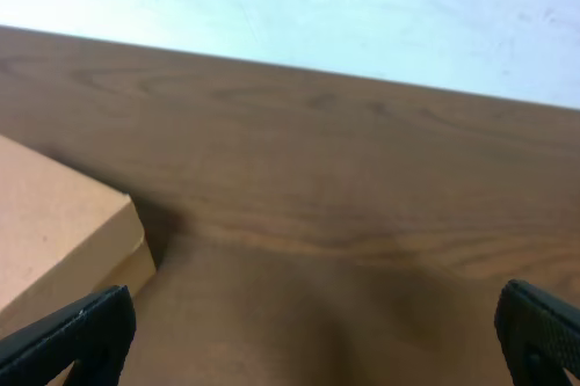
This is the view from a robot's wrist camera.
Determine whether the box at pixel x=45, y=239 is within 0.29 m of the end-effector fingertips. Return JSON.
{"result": true}
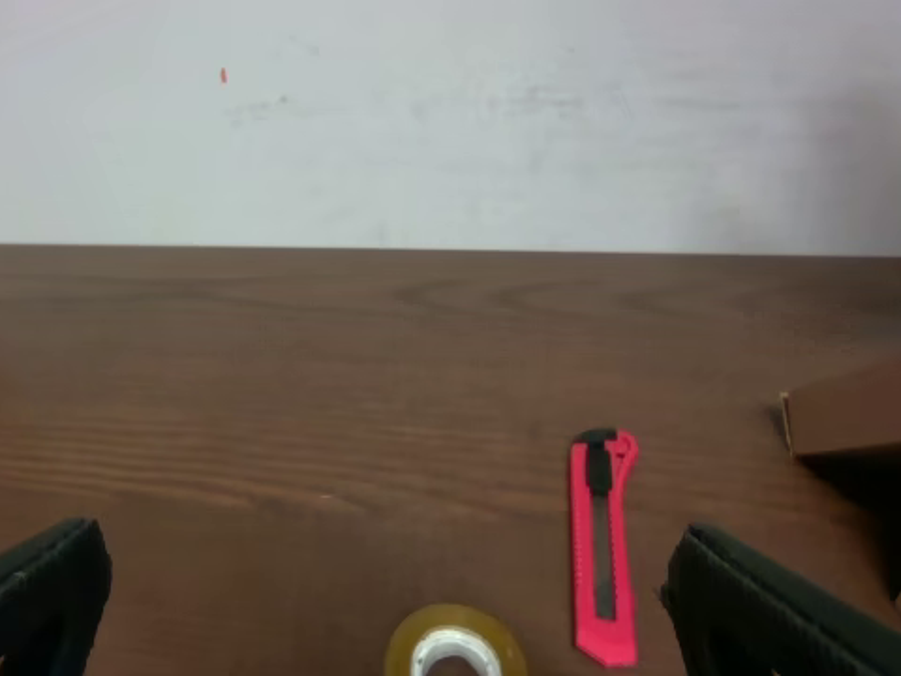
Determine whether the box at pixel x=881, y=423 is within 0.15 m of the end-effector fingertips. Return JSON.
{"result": false}
